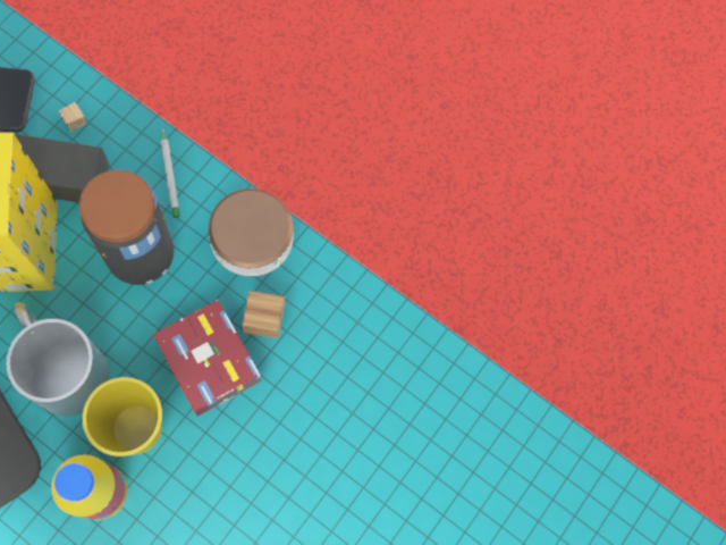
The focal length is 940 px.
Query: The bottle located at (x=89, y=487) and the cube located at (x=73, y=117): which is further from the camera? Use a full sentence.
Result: Of the bottle located at (x=89, y=487) and the cube located at (x=73, y=117), the one farther from the camera is the cube.
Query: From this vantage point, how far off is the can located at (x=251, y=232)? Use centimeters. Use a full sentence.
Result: From the lens, the can located at (x=251, y=232) is about 93.3 cm away.
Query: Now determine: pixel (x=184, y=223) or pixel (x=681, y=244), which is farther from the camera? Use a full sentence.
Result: Of the pair pixel (x=184, y=223) and pixel (x=681, y=244), the one farther out is pixel (x=681, y=244).
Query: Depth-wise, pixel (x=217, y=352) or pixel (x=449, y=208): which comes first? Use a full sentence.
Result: Of pixel (x=217, y=352) and pixel (x=449, y=208), nearest the camera position is pixel (x=217, y=352).
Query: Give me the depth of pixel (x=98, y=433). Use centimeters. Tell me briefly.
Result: From the lens, pixel (x=98, y=433) is about 84.4 cm away.
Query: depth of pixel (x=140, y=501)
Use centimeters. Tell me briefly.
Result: The z-distance from the camera to pixel (x=140, y=501) is 88.3 cm.
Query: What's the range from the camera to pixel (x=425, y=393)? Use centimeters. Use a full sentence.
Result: The estimated depth of pixel (x=425, y=393) from the camera is 93.5 cm.
